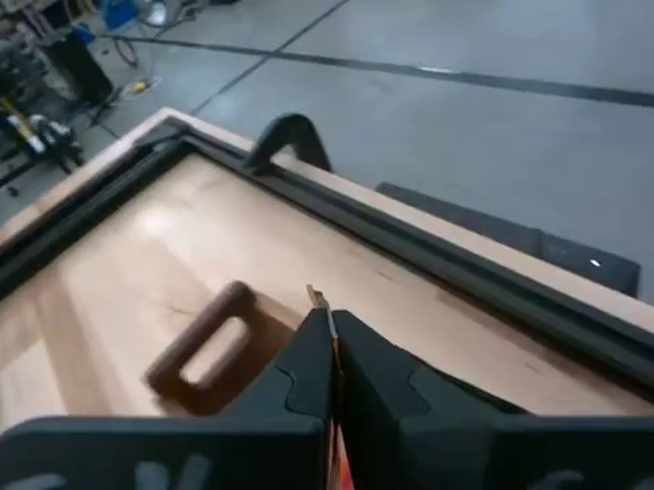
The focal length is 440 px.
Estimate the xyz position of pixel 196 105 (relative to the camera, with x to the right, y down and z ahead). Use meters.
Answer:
(-0.852, -0.910, 2.821)

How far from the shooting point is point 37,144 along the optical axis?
286.2 cm

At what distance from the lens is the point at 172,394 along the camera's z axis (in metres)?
0.21

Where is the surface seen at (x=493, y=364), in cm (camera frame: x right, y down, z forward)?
(8.2, 5.9, 22.6)

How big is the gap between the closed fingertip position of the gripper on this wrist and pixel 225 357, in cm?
14.7

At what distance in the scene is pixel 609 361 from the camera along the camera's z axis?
196 millimetres

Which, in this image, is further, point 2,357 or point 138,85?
point 138,85

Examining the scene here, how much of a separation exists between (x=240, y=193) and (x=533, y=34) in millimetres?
2135

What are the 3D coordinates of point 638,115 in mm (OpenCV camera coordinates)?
(999, -420, 1514)

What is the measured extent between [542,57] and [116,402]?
212.5 cm

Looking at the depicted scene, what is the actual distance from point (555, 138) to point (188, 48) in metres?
3.33

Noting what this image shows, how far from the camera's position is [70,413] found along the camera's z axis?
11.39 inches

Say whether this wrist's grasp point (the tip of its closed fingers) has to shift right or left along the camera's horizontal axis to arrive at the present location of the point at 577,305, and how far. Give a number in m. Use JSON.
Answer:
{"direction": "right", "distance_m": 0.114}

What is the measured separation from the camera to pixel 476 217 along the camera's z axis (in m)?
0.76

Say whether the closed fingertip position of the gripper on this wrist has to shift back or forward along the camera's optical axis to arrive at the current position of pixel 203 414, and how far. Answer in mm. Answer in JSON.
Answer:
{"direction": "forward", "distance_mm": 119}

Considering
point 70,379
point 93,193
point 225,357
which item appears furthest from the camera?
point 93,193

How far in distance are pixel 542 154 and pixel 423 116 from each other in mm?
550

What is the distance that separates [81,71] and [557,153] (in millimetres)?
3391

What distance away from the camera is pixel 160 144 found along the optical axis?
49.5 centimetres

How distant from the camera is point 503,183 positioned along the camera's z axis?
59.11 inches

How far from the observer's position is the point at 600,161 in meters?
1.43

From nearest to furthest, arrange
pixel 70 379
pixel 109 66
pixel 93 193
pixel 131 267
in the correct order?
pixel 70 379
pixel 131 267
pixel 93 193
pixel 109 66

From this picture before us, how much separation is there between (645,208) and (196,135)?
1.27 metres

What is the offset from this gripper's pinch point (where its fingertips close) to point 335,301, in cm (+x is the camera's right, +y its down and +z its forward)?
(0.4, 1.7, 17.5)

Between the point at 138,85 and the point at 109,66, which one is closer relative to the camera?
the point at 138,85

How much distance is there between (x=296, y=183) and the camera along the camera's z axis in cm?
36.1

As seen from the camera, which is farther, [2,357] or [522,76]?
[522,76]
